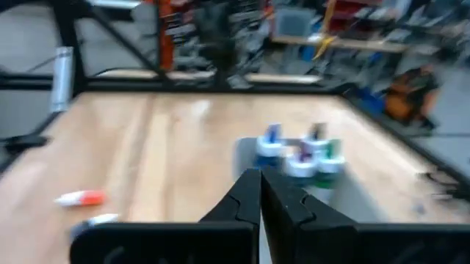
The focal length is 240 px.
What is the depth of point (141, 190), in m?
0.338
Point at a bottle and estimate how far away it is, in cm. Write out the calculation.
Location: (269, 143)
Edge pixels: (256, 144), (283, 147)
Apparent size = √((283 - 256)² + (147 - 144)²) = 27 px
True size ≈ 3.3 cm
Distance = focal length × true size / apparent size = 240 × 3.3 / 27 = 29.3 cm
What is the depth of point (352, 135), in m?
0.539
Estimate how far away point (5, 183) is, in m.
0.324
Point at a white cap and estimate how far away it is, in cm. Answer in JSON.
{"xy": [69, 199], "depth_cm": 29.6}
